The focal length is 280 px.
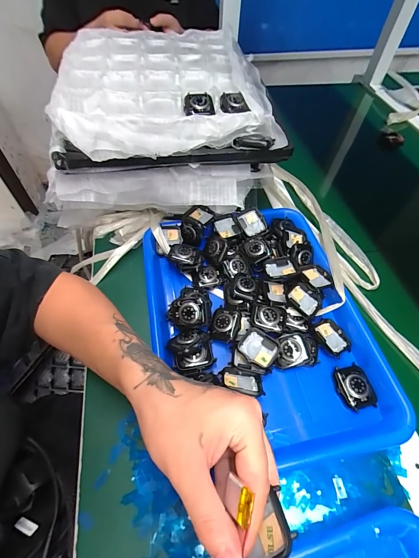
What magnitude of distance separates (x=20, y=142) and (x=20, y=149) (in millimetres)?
45

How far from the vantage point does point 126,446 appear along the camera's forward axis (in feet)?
0.930

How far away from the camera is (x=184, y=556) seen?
23.8 centimetres

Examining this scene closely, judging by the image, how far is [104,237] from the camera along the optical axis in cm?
44.4

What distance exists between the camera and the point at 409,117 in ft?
2.202

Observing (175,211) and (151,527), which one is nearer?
(151,527)

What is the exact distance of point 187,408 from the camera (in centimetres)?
18.7

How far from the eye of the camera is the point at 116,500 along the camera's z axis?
259mm

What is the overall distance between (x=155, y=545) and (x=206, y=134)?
42.6cm

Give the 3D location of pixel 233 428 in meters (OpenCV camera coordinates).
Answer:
(0.015, 0.093, 0.176)

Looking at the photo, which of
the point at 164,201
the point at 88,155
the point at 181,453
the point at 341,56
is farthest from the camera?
the point at 341,56

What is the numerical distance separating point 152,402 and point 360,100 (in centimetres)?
96.5

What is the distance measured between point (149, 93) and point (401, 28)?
70.4 cm

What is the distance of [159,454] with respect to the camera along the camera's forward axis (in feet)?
0.593

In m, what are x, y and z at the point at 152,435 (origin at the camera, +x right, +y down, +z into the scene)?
(-0.038, 0.104, 0.186)

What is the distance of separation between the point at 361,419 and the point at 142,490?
0.761 ft

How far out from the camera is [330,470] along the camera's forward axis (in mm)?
270

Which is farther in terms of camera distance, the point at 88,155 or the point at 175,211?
the point at 175,211

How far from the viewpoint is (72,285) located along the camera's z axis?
0.318 meters

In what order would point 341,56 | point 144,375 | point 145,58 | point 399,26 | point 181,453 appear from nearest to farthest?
point 181,453
point 144,375
point 145,58
point 399,26
point 341,56

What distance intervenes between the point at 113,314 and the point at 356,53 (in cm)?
165.8

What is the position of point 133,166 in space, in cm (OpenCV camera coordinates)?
(-9.8, -14.4, 35.9)

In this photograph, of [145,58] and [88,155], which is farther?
[145,58]
